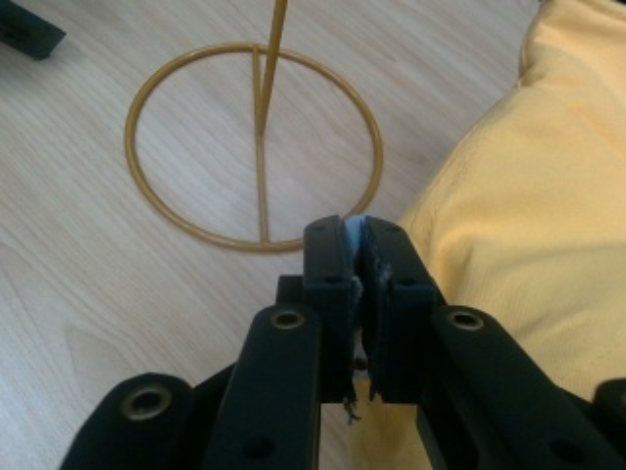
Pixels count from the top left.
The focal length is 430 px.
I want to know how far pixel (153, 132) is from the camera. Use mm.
258 mm

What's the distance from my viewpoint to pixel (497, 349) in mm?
65 mm

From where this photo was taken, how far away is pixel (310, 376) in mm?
60 mm

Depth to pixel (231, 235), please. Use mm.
237 mm

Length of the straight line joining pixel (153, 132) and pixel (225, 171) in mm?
51 mm

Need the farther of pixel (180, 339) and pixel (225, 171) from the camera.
pixel (225, 171)

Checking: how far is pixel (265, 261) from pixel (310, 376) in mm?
176 mm

